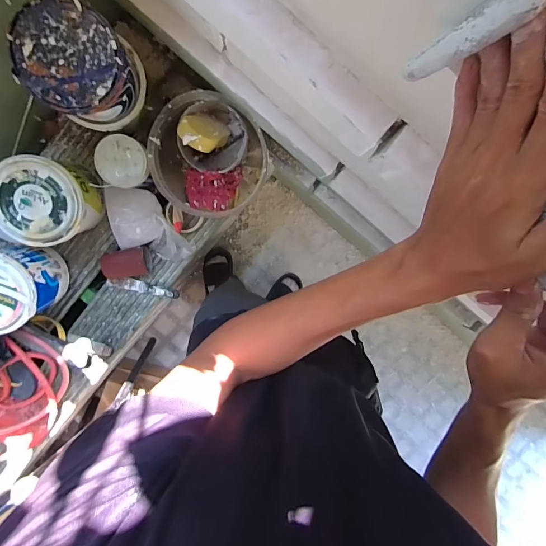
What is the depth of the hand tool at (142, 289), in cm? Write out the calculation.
Edge pixels: (107, 280), (179, 296)
Physical size parallel to the image plane: about 19.5 cm
Size in pixels = sqrt((179 - 107)^2 + (296 - 280)^2) = 74 px
Focal length: about 360 px
Depth = focal length * physical size / size in pixels = 360 * 19.5 / 74 = 94.9 cm
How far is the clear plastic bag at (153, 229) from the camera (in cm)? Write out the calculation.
Edge pixels: (114, 187), (168, 260)
Physical size parallel to the image plane: about 22.8 cm
Size in pixels = sqrt((168 - 114)^2 + (260 - 187)^2) = 91 px
Depth = focal length * physical size / size in pixels = 360 * 22.8 / 91 = 90.2 cm
